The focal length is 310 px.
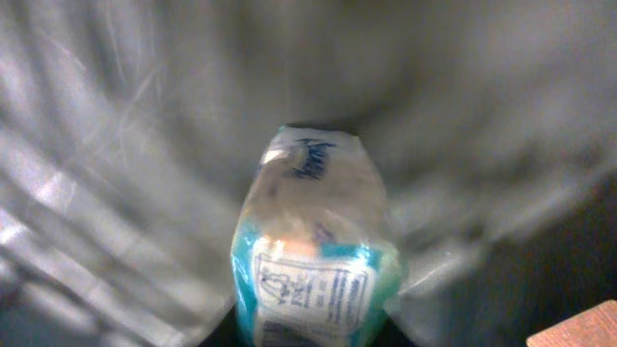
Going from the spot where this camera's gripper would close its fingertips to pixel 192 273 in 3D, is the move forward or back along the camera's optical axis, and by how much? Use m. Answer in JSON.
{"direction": "forward", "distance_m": 0.020}

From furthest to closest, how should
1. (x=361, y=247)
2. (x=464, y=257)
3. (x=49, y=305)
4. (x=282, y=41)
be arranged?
(x=49, y=305), (x=464, y=257), (x=282, y=41), (x=361, y=247)

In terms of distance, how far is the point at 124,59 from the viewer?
8.6 cm

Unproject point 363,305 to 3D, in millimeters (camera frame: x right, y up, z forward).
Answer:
(11, -26, 61)

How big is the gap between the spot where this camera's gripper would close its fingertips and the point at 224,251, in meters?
0.03

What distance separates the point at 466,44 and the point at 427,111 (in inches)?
0.74

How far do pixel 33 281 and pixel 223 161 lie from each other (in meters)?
0.10

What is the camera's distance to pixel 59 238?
0.372 ft

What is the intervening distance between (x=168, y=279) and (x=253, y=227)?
0.08 meters

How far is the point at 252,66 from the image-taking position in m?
0.09

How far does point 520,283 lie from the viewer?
0.343ft

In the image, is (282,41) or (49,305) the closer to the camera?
(282,41)

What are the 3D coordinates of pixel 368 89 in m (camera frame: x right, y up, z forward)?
(0.016, 0.023, 0.085)

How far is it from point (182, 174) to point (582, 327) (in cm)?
12.4

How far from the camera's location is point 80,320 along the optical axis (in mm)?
129

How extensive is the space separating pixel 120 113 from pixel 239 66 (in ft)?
0.13

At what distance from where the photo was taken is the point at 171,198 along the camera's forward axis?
10.4 cm

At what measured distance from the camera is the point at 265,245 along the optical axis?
60 millimetres

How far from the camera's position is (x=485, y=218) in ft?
0.32

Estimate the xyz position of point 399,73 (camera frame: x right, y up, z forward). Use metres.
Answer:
(0.024, 0.027, 0.083)

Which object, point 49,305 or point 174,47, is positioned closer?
point 174,47

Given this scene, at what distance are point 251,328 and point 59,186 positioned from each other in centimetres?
8.7

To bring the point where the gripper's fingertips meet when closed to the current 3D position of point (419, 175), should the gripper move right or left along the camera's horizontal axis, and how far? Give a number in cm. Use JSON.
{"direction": "right", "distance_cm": 3.4}

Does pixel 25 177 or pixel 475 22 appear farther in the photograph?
pixel 25 177

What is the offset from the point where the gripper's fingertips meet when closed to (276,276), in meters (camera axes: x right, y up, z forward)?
(-0.006, 0.014, -0.035)

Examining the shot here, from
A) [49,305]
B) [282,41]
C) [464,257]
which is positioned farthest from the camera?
[49,305]

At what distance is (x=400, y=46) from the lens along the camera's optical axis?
0.08 metres
